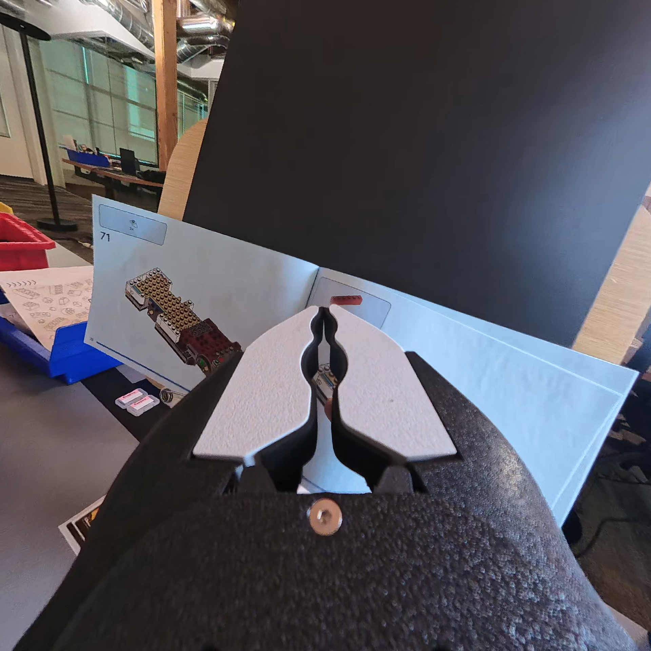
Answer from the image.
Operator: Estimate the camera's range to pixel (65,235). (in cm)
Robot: about 316.1 cm
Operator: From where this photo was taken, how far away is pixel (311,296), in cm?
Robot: about 18.7 cm
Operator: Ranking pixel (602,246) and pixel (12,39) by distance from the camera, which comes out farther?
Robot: pixel (12,39)
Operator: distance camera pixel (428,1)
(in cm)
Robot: about 16.6 cm
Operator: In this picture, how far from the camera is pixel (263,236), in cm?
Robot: about 20.1 cm
